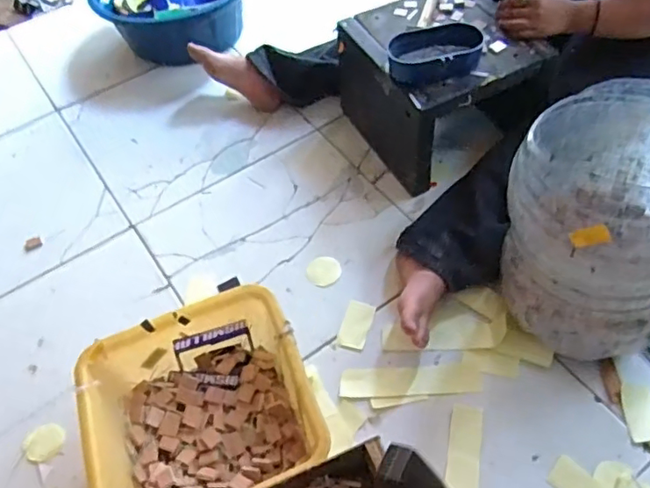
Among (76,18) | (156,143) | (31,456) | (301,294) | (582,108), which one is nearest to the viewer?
(582,108)

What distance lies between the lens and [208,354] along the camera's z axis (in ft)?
2.767

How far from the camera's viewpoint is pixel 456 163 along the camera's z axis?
1076mm

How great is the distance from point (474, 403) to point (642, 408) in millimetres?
223

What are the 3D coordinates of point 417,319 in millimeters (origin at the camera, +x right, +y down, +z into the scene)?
(127, 103, 784)

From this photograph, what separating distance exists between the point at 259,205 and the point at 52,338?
39.1 cm

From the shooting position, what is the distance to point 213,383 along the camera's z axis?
805 millimetres

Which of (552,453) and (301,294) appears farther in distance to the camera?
(301,294)

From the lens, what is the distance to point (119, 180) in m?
1.092

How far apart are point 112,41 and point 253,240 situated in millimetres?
650

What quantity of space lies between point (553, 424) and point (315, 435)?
0.333 metres

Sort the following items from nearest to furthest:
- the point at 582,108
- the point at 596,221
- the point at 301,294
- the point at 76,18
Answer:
the point at 596,221, the point at 582,108, the point at 301,294, the point at 76,18

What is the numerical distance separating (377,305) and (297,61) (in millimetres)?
515

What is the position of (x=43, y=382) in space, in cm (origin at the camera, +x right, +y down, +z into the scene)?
(-41.4, 20.4, 87.5)

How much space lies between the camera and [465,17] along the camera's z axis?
3.177 ft

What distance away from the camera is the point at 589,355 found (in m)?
0.749

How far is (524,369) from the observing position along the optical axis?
80.5 cm

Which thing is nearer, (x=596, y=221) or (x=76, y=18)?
(x=596, y=221)

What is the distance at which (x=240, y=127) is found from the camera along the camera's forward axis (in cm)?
114.2

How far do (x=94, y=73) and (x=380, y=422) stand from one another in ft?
3.141

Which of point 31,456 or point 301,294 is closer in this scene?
point 31,456

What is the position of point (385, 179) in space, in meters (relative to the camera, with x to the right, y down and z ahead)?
(0.110, -0.117, 1.039)

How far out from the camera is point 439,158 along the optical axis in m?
1.069
